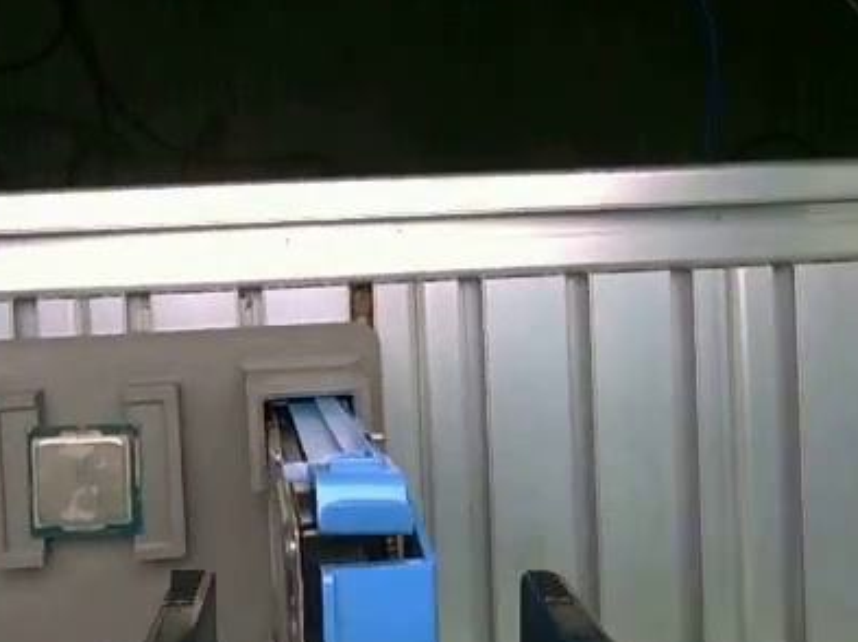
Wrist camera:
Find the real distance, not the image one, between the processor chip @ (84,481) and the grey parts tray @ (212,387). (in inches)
The vector from the processor chip @ (84,481) to the grey parts tray @ (212,387) has a length of 2.1 inches.
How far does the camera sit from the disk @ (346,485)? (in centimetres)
Looking through the camera, the disk @ (346,485) is about 15.4 centimetres away.
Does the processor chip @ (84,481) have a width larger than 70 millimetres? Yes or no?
No.
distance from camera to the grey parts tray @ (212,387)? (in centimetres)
The estimated depth of the grey parts tray @ (212,387) from the camera is 30.1 centimetres.
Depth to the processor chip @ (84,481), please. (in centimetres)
Seen from the camera, the processor chip @ (84,481) lies at a depth of 28.7 centimetres.
